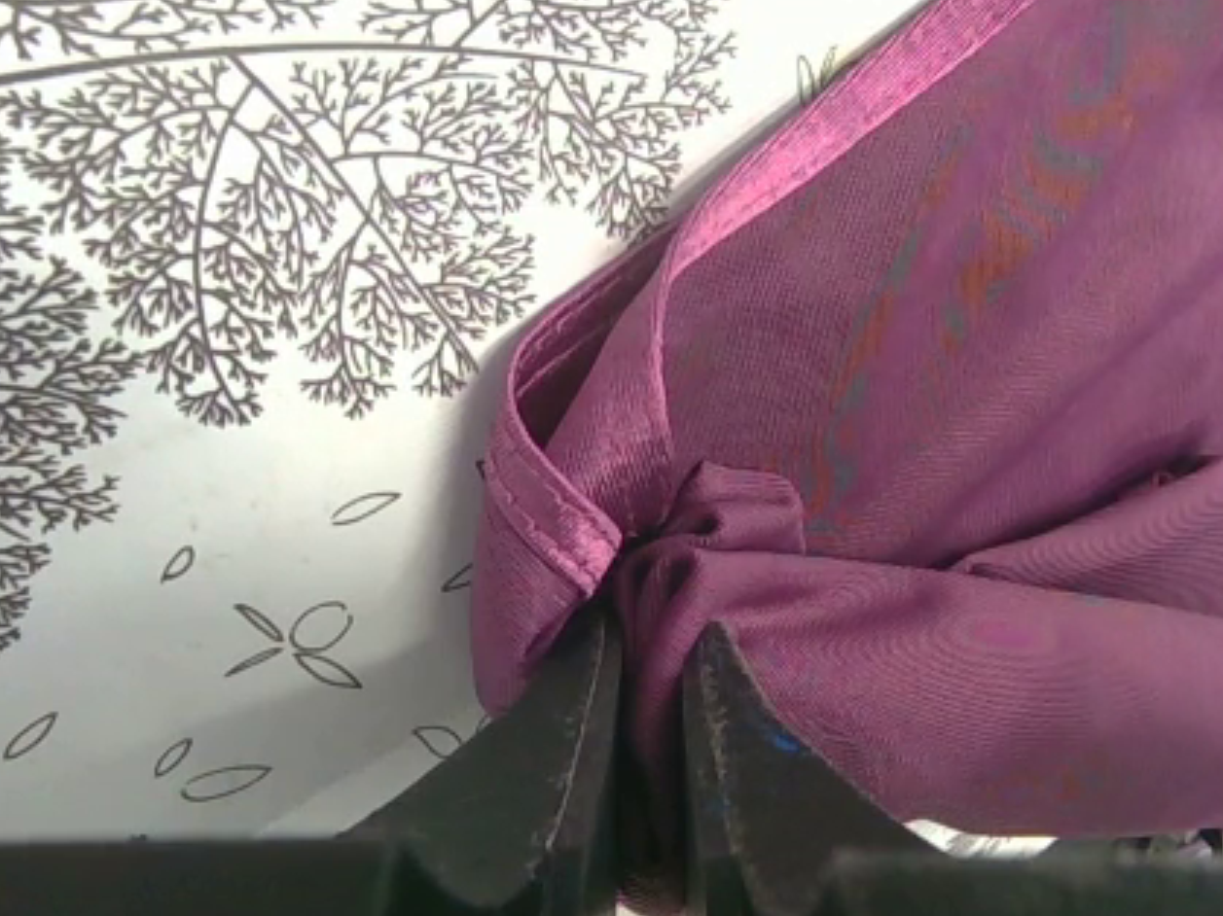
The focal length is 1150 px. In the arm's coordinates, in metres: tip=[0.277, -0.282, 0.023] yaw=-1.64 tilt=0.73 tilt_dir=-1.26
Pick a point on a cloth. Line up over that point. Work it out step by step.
Cloth: pixel (912, 418)
Where the gripper would land: (610, 605)
Error right in the picture: about 0.058 m
Error up in the picture: about 0.008 m
Picture right, in the arm's axes = (cos(yaw), sin(yaw)) = (cos(-1.64), sin(-1.64)) = (-0.069, -0.998)
Picture up, in the arm's axes = (-sin(yaw), cos(yaw)) = (0.998, -0.069)
Move = error right * picture right + error up * picture up = 0.058 * (-0.069, -0.998) + 0.008 * (0.998, -0.069) = (0.004, -0.058) m
Target = tip + move = (0.277, -0.282) + (0.004, -0.058) = (0.281, -0.340) m
Distance to move = sqrt(0.004^2 + (-0.058)^2) = 0.058 m
Lined up to begin with (within 0.02 m)? 0.058 >= 0.02, so no
